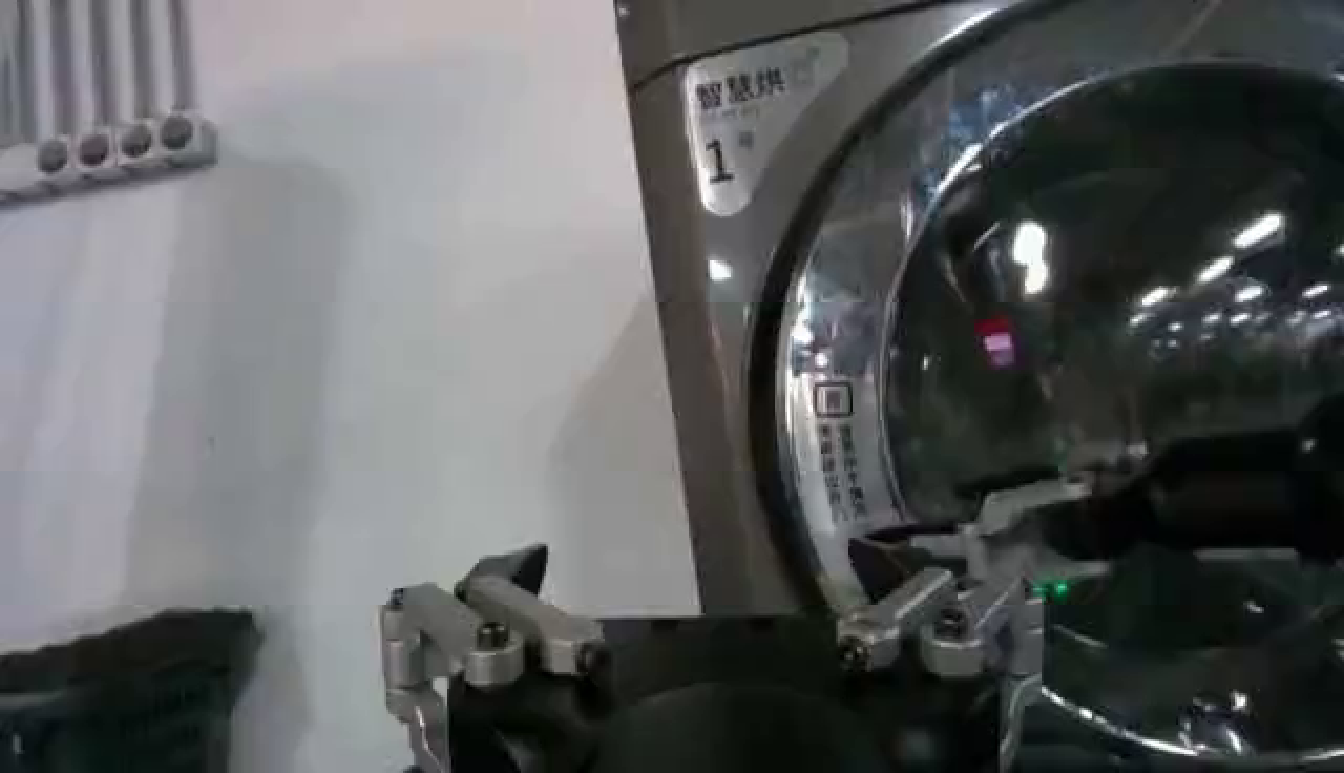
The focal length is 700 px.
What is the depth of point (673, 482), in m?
1.255
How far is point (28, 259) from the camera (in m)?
1.463
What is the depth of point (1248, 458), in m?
0.264
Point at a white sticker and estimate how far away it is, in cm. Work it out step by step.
Pixel: (752, 87)
Edge pixels: (694, 65), (788, 132)
Apparent span = √((788 - 694)² + (132 - 65)²) = 115 px
Real span ≈ 8.9 cm
Distance from the camera = focal length · real span / apparent span = 700 · 8.9 / 115 = 54.2 cm
